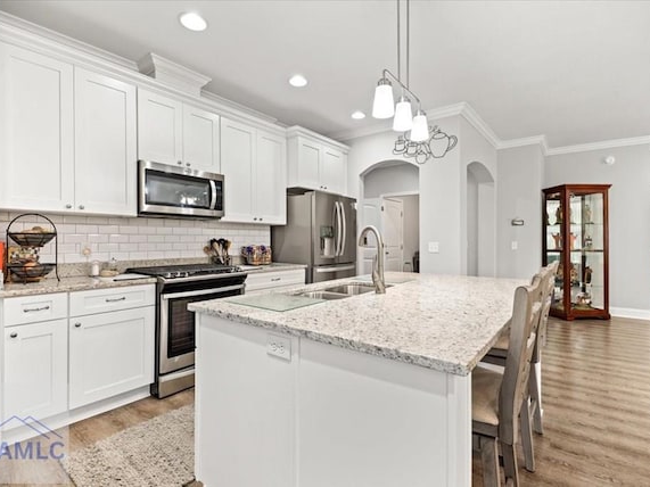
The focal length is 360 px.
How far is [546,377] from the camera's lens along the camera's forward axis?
3105 mm

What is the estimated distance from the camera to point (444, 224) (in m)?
4.13

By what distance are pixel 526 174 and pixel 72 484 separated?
6.03 metres

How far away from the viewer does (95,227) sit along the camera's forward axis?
2963 millimetres

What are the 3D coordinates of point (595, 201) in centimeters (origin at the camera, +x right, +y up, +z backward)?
(417, 64, -553)

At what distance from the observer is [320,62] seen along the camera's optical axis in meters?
3.07

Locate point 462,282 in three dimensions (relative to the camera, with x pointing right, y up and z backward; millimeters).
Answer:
(995, -283, -2611)

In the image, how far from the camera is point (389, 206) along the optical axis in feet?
22.2

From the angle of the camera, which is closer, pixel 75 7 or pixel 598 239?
pixel 75 7

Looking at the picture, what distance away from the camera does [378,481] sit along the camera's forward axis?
3.59 feet

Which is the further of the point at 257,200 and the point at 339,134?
the point at 339,134

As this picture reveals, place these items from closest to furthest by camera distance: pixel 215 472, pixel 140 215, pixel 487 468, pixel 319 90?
pixel 487 468 < pixel 215 472 < pixel 140 215 < pixel 319 90

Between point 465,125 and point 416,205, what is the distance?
3.60 m

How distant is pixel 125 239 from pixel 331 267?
7.24 feet

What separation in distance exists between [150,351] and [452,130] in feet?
12.2

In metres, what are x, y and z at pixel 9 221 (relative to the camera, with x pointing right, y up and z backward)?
(-2.17, 0.15, -2.54)

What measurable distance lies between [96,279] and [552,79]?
4.22m

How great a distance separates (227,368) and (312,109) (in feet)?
11.0

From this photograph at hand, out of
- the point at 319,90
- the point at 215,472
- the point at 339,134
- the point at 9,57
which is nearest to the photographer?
the point at 215,472

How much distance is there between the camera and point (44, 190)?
2.43 m

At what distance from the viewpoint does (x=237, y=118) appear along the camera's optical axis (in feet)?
12.1

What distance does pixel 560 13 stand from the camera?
2364 mm

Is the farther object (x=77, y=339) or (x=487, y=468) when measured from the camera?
(x=77, y=339)
